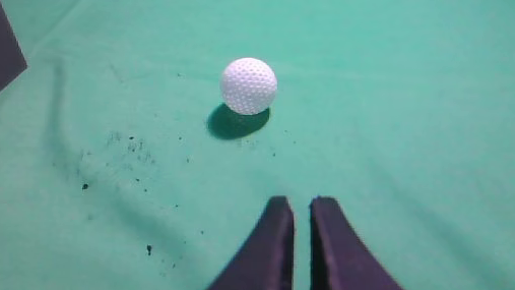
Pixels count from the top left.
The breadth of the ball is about 0.037 meters.
